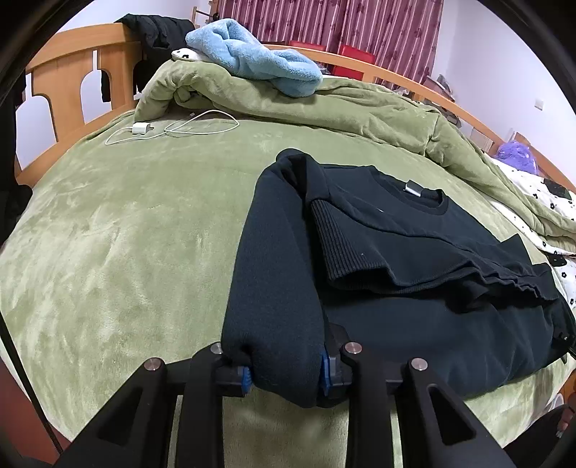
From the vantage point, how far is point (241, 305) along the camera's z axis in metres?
0.093

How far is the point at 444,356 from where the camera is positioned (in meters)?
0.137

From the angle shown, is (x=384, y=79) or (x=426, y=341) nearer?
(x=426, y=341)

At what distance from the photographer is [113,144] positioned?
0.370 meters

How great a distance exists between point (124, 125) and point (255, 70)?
16.53 inches

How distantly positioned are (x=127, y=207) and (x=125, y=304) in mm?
148

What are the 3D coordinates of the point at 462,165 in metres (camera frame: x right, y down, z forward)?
(0.553, -0.267, 0.487)

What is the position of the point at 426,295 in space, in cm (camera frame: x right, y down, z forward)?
(12.7, 4.0, 16.7)

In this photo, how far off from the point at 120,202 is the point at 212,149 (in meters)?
0.192

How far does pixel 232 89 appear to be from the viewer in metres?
0.447

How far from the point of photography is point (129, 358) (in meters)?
0.123

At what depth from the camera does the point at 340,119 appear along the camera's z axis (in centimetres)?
50.5

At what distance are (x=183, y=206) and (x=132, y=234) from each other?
71mm

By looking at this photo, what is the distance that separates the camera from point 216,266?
19.5cm

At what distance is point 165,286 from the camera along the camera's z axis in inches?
6.71

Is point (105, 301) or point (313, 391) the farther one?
point (105, 301)

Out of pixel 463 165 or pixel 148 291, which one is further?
pixel 463 165
